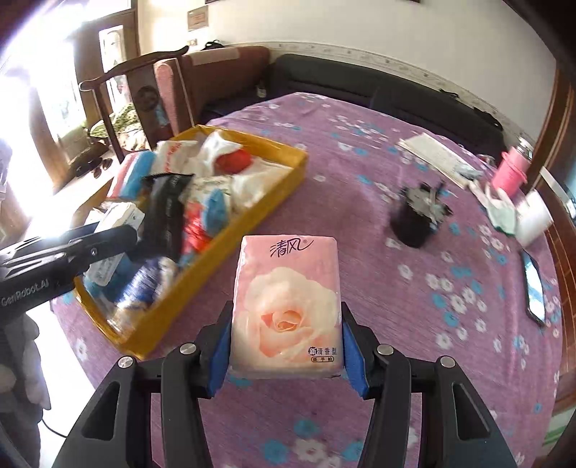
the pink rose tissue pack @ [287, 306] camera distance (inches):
4.0
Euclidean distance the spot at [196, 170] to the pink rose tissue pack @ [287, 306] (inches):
10.1
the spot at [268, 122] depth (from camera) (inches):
17.7
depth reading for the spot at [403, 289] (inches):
8.3
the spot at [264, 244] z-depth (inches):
4.8
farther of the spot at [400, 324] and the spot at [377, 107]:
spot at [377, 107]
